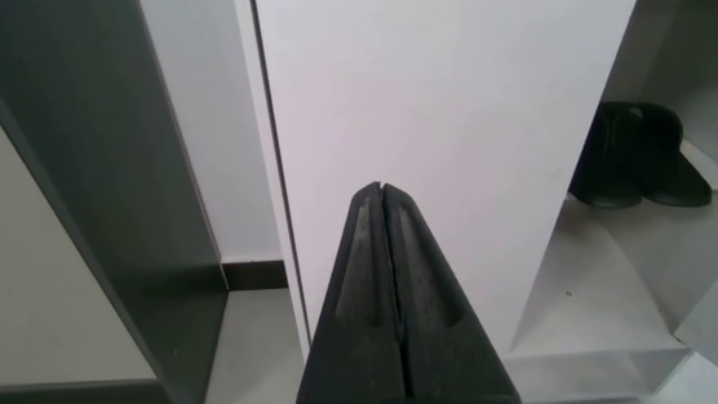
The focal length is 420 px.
Measured in 3D, the distance from the surface at (368, 71) to the surface at (306, 225) is 14.6 cm.
From the viewpoint of this photo, the surface at (557, 227) is 69.2 cm away.
The z-distance from the camera to the surface at (368, 71) is 29.7 cm.
Of the surface at (641, 390) and the surface at (67, 200), the camera is closer to the surface at (67, 200).
Of the two, the surface at (590, 212) and the surface at (712, 176), the one nearest the camera is the surface at (712, 176).
The surface at (306, 225) sits 37.8 cm from the camera.
distance from the surface at (67, 200) to the surface at (712, 176) is roughly 64.1 cm
Between the surface at (590, 212) and the surface at (641, 390), the distance is 27.3 cm.
